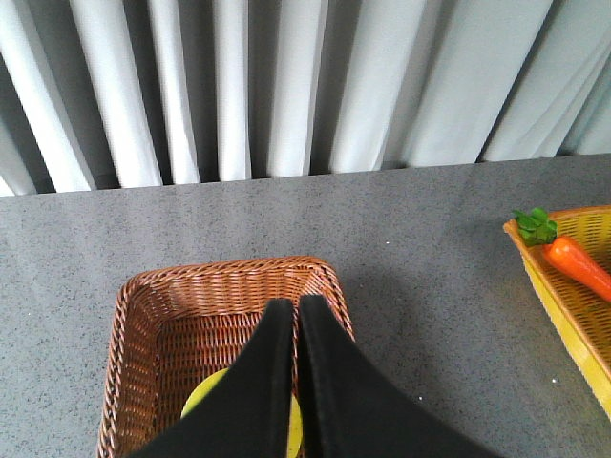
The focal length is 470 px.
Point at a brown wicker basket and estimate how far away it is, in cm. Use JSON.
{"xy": [185, 320], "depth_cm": 54.5}
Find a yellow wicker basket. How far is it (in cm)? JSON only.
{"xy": [593, 324], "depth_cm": 57.1}
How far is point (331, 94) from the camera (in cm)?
68.2
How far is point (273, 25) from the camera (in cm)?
57.0
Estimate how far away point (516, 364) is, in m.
0.550
